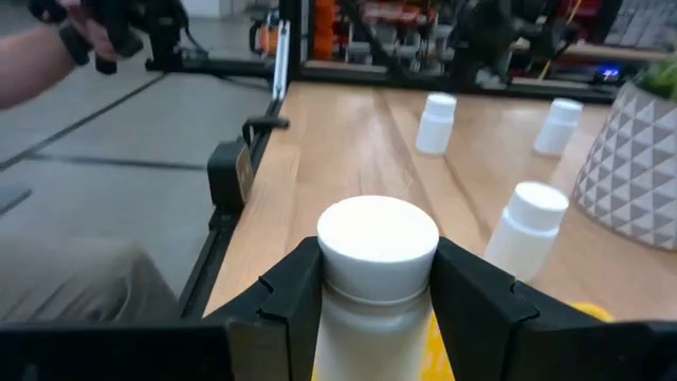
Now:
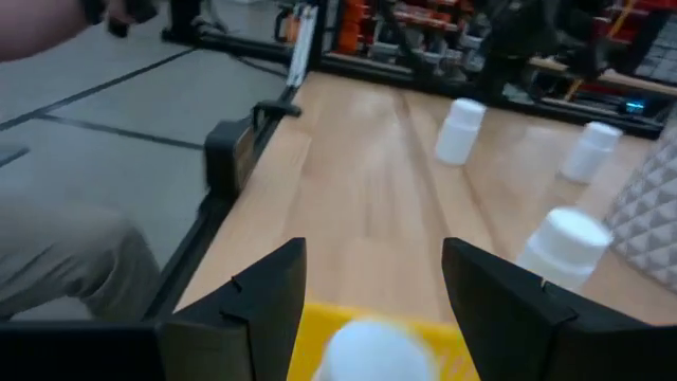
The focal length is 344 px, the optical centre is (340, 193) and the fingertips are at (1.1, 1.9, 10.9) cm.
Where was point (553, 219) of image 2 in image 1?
[519, 192]
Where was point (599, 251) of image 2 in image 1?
[560, 215]
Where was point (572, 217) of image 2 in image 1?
[536, 188]
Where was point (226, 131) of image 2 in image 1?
[227, 152]
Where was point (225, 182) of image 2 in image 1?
[231, 198]
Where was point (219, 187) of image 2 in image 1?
[225, 203]
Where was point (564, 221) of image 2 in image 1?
[528, 193]
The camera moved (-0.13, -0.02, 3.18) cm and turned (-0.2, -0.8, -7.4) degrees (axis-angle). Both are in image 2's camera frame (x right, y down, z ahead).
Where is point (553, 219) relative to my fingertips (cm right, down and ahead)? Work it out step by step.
In image 1: (519, 192)
Lens distortion: small
With the camera's turn undone = (519, 192) rotated by (0.2, 0.8, 7.4) degrees = (524, 214)
Disparity in x = 524 - 553 = -29 px
Pixels from centre = 524 - 340 = 184 px
Depth = (focal length * move right - pixels from centre * move ahead) / disparity = (344 * (-0.13) - 184 * 3.18) / (-29) = (-44.72 - 585.12) / (-29) = -629.84 / (-29) = 21.7 cm
Right of the camera ≈ 13.6 cm
Down from the camera ≈ 1.7 cm
From the fingertips = (right, down, depth) - fingertips = (13.6, 1.7, 21.7) - (1.1, 1.9, 10.9) = (12.5, -0.2, 10.8) cm
Between the fingers? no
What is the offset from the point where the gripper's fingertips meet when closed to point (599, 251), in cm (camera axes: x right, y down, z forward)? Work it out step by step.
In image 1: (560, 215)
Lens distortion: small
With the camera's turn undone = (560, 215) rotated by (0.2, 0.8, 7.4) degrees = (562, 243)
Disparity in x = 562 - 599 = -37 px
Pixels from centre = 562 - 340 = 222 px
Depth = (focal length * move right - pixels from centre * move ahead) / disparity = (344 * (-0.13) - 222 * 3.18) / (-37) = (-44.72 - 705.96) / (-37) = -750.68 / (-37) = 20.3 cm
Right of the camera ≈ 15.5 cm
Down from the camera ≈ 3.5 cm
From the fingertips = (right, down, depth) - fingertips = (15.5, 3.5, 20.3) - (1.1, 1.9, 10.9) = (14.4, 1.6, 9.4) cm
Between the fingers? no
